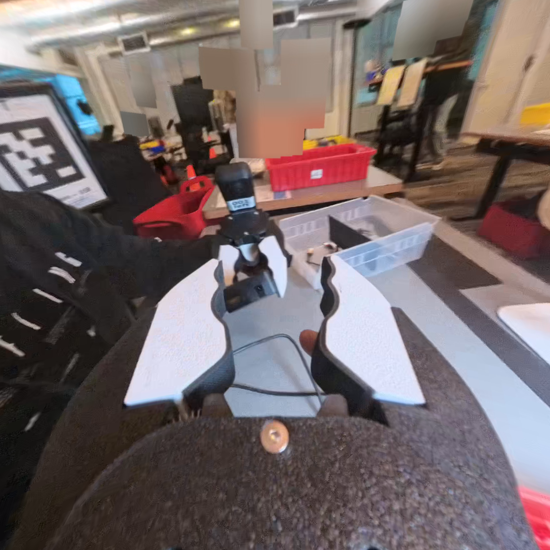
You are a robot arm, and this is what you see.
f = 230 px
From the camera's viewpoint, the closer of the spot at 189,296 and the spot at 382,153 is the spot at 189,296.
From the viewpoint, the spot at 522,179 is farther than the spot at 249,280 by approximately 8.0 feet.
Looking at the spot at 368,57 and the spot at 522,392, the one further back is the spot at 368,57.
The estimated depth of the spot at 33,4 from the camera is 12.3 feet.
